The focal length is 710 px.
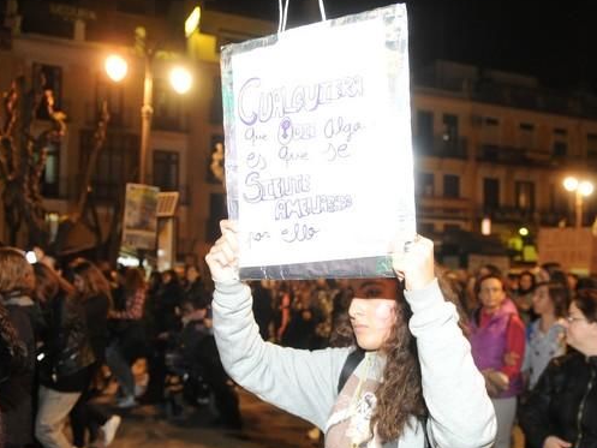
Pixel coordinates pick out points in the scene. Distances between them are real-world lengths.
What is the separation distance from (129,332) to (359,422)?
802 centimetres

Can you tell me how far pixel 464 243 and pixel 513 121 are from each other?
14586mm

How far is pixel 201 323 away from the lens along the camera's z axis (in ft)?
30.3

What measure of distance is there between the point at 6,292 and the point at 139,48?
967 cm

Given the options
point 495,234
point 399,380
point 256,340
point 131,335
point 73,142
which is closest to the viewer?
point 399,380

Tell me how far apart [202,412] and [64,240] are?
6867 mm

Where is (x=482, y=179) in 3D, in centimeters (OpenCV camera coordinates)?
(1082, -261, 4159)

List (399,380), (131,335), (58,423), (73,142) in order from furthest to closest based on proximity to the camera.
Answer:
1. (73,142)
2. (131,335)
3. (58,423)
4. (399,380)

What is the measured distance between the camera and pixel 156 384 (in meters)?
9.83

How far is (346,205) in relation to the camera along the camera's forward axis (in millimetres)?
2127

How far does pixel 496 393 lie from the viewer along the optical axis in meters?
5.43

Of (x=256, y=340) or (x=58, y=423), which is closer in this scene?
(x=256, y=340)

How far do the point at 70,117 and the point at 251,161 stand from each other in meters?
30.1

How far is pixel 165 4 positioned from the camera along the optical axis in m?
36.6

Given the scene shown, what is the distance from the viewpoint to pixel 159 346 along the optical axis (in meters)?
10.1

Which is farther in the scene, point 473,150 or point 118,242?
point 473,150

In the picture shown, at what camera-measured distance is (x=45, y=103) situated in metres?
29.6

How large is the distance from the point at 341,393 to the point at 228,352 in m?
0.42

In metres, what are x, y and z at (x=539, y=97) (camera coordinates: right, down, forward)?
(15.05, -7.86, 43.98)

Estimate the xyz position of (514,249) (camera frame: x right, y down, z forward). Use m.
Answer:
(11.76, 1.37, 38.23)

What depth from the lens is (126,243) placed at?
1111 cm

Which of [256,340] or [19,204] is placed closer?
[256,340]

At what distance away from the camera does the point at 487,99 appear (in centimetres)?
4162
